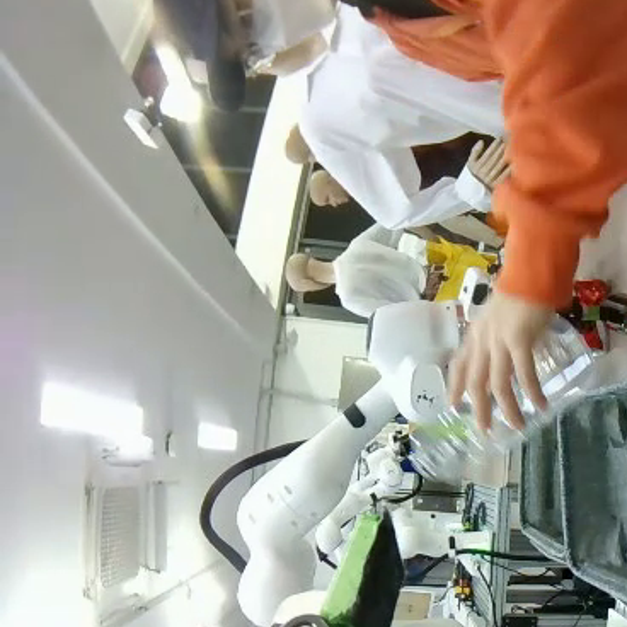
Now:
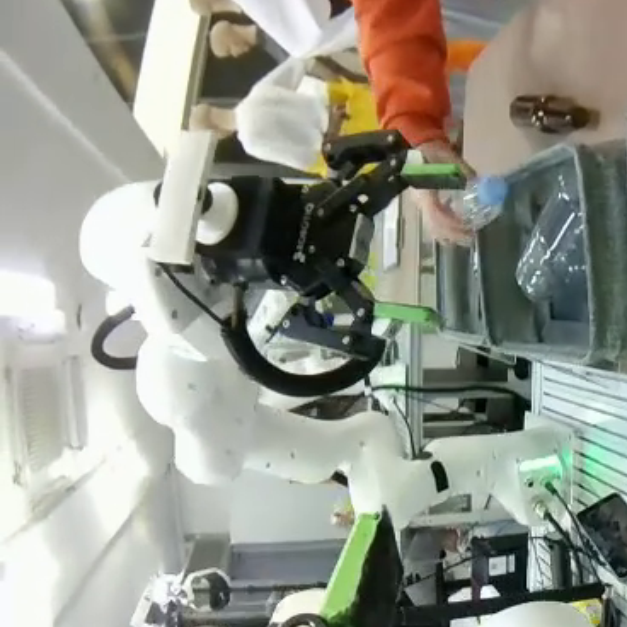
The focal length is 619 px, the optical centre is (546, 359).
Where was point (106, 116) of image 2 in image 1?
[205, 251]
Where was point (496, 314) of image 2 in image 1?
[579, 529]
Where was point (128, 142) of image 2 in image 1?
[227, 276]
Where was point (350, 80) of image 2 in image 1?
[449, 241]
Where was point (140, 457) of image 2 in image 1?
[217, 585]
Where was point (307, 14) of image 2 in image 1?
[396, 183]
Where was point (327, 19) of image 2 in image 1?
[417, 190]
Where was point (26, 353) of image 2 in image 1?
[109, 473]
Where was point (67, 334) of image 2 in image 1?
[153, 460]
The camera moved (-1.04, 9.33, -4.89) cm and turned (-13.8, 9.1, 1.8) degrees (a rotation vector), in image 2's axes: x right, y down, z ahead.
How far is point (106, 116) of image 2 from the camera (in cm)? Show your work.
Match in image 1: (205, 251)
Lens distortion: too large to triangulate
Depth ~ 273.7 cm
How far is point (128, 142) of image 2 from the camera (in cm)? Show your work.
Match in image 1: (227, 276)
Lens distortion: too large to triangulate
Depth ~ 321.2 cm
